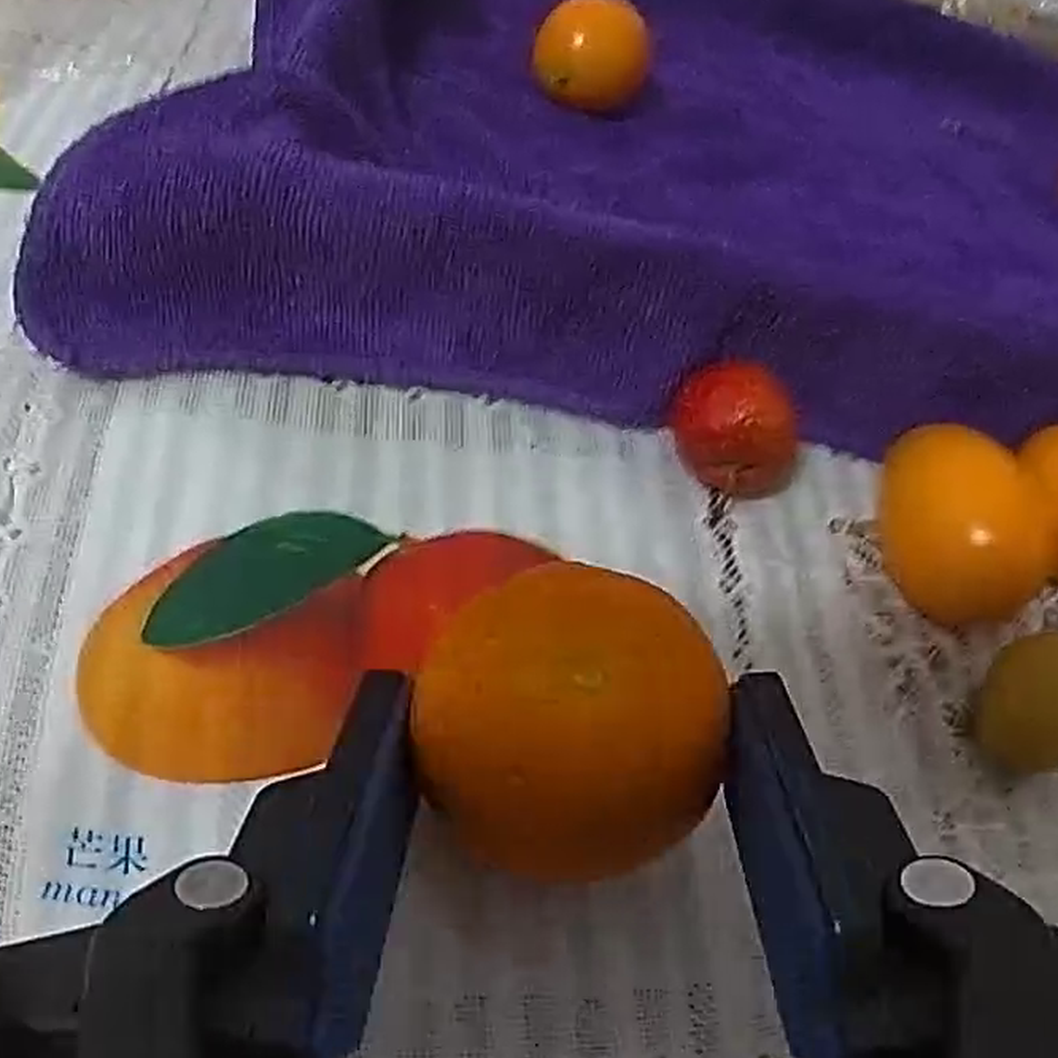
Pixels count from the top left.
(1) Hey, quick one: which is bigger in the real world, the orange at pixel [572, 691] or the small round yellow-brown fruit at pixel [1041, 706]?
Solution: orange
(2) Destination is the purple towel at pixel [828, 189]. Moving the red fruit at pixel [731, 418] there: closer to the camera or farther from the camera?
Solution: farther
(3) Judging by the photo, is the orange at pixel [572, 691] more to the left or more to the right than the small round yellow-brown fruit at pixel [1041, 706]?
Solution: left
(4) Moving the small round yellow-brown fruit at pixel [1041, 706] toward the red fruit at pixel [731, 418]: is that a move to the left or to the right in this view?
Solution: left
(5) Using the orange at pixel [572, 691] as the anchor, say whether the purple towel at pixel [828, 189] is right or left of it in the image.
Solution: right
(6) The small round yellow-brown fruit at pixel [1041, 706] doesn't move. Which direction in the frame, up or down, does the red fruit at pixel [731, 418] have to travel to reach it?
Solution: down
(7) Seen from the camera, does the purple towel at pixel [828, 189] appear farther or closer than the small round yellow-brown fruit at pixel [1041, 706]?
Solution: farther
